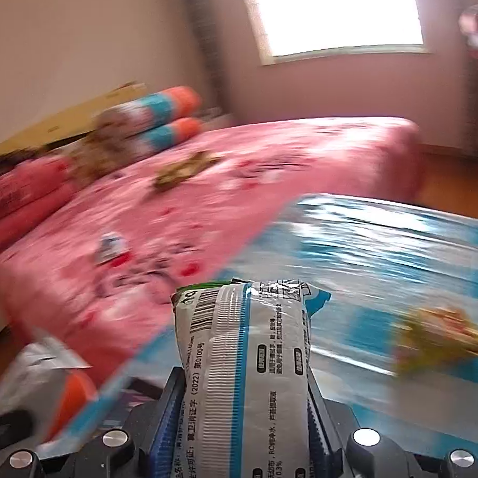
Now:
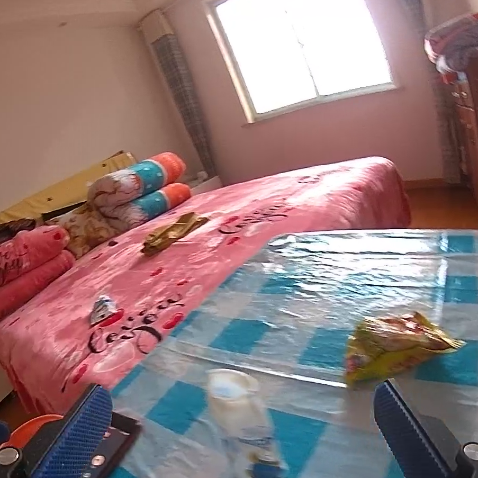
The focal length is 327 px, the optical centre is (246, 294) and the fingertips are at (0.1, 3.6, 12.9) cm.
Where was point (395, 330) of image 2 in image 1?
[443, 327]
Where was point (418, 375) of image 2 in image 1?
[455, 372]
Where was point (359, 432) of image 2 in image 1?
[405, 424]
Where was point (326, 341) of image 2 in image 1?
[371, 323]
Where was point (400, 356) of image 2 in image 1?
[446, 354]
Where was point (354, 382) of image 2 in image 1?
[403, 372]
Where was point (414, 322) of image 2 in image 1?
[458, 320]
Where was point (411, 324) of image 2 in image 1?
[455, 322]
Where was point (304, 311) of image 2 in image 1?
[345, 285]
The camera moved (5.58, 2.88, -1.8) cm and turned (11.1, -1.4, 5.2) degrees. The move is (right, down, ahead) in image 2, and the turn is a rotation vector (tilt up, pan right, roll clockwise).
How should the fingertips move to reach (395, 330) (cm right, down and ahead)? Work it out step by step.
Same point in image 1: (443, 327)
Lens distortion: too large to triangulate
Depth: about 25.3 cm
Right of the camera: about 12.5 cm
Down from the camera: about 3.0 cm
From the fingertips = (right, down, depth) - fingertips = (12.5, 3.0, 25.3) - (0.1, 3.6, 12.9) = (12.4, -0.6, 12.4) cm
Is that point where the fingertips would close? no
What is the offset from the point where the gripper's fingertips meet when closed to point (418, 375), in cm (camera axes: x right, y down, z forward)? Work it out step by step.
Same point in image 1: (455, 372)
Lens distortion: too large to triangulate
Depth: about 23.8 cm
Right of the camera: about 14.3 cm
Down from the camera: about 6.7 cm
From the fingertips = (right, down, depth) - fingertips = (14.3, 6.7, 23.8) - (0.1, 3.6, 12.9) = (14.2, 3.1, 10.9) cm
Is that point where the fingertips would close? no
